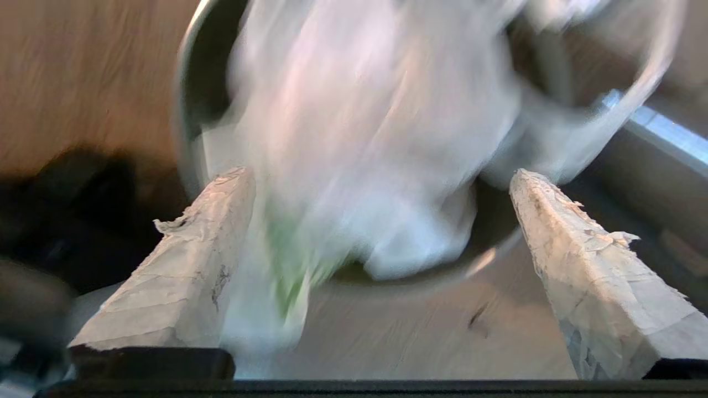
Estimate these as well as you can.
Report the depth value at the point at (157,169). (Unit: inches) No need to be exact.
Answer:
21
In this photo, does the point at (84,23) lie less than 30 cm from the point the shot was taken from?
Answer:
no
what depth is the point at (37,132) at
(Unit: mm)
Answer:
533
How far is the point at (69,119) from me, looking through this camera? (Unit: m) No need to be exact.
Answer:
0.52
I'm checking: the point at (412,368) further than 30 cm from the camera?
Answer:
yes
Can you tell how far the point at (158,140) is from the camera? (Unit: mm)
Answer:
524
